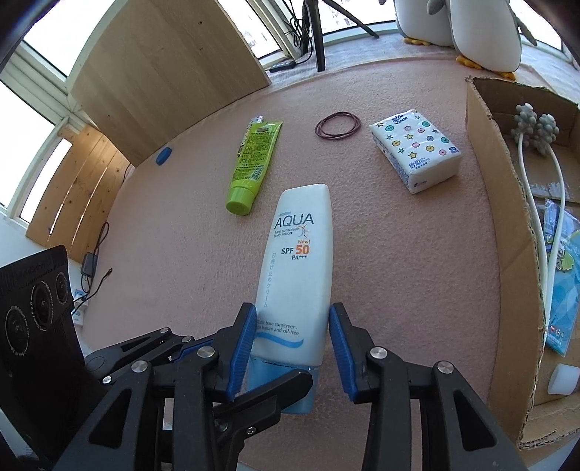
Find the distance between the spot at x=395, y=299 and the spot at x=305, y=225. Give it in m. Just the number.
0.082
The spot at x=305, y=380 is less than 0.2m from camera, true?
Yes
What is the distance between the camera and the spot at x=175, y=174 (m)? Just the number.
0.402
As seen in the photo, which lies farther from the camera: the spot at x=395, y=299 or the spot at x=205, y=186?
spot at x=205, y=186
